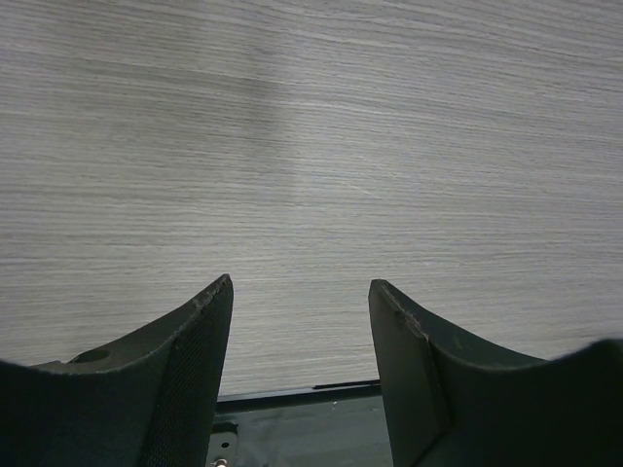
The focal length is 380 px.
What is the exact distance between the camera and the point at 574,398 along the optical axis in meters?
0.042

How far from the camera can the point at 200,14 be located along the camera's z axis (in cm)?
18.9

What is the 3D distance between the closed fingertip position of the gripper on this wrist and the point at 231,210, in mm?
105

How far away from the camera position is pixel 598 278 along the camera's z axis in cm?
36.2

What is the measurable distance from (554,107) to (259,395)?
0.310m

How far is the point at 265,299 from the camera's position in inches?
10.67

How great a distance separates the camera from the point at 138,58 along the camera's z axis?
0.190 metres

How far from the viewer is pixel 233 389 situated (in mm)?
299

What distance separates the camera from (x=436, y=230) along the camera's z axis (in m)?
0.286

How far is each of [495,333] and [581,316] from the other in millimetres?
103

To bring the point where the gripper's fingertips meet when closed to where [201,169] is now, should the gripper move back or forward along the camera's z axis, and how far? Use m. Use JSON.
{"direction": "forward", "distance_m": 0.072}

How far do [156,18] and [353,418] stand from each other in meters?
0.342

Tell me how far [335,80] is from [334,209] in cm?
8.1

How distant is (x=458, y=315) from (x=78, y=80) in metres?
0.319

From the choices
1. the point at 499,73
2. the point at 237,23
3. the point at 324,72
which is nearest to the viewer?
the point at 237,23

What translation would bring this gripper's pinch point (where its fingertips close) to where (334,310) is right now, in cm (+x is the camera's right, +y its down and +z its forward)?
(2.0, 3.9, 14.3)

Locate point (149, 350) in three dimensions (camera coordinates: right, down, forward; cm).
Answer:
(-3.3, 2.3, 7.7)

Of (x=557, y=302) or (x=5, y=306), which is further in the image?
(x=557, y=302)

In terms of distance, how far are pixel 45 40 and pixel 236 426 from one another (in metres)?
0.294

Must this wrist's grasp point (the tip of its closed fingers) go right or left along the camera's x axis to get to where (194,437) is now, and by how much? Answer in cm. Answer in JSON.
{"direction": "left", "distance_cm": 2.7}

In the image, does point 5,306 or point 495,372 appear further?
point 5,306

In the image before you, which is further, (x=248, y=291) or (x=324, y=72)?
(x=248, y=291)

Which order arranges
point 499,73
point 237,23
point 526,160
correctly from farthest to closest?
point 526,160 → point 499,73 → point 237,23

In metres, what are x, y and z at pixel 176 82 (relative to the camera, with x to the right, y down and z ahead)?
(-0.071, -0.081, 0.199)

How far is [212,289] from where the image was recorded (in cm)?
12.6

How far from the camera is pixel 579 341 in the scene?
15.68 inches

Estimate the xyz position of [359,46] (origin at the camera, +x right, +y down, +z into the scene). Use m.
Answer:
(0.027, -0.108, 0.216)
